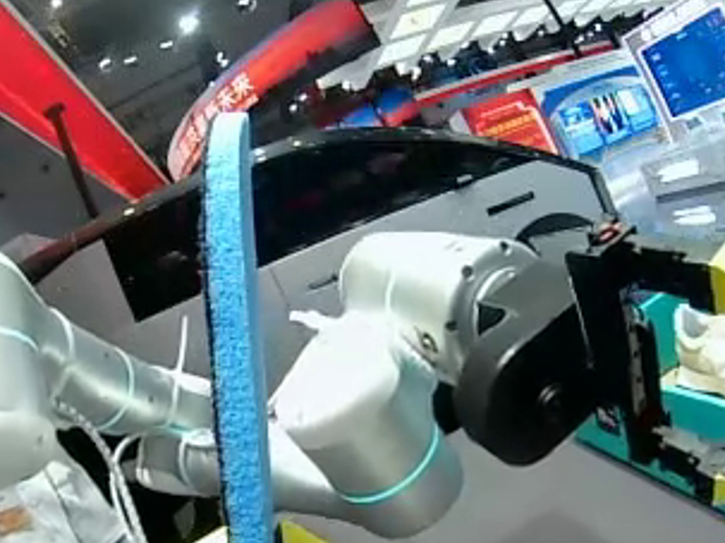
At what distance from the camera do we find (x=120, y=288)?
2.467 metres

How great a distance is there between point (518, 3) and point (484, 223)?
6611mm

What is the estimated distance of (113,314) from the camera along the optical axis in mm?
2445

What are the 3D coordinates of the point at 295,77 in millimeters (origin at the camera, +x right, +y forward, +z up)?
(-821, 6681, 2715)

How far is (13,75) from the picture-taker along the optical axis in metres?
4.760

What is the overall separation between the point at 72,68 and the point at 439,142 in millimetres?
5438

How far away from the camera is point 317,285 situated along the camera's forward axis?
257.8cm

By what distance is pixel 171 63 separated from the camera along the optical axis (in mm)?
6621

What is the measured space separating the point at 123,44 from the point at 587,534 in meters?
7.125

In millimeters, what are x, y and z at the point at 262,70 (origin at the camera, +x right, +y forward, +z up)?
(-1274, 6622, 2841)

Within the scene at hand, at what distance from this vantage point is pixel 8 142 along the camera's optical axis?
17.715ft

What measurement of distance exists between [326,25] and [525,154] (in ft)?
16.087

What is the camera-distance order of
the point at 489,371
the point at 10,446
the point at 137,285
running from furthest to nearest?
the point at 137,285 > the point at 10,446 > the point at 489,371

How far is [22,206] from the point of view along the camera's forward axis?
17.589 ft

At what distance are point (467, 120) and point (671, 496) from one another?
7.148m

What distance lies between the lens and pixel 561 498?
609mm

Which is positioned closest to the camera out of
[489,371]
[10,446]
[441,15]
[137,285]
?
[489,371]

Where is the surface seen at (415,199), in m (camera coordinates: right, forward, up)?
(0.294, 2.757, 0.393)

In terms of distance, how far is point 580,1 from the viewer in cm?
728.7

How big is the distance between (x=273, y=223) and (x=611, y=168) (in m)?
5.781

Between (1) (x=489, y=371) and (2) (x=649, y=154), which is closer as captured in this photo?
(1) (x=489, y=371)

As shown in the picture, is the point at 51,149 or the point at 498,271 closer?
the point at 498,271
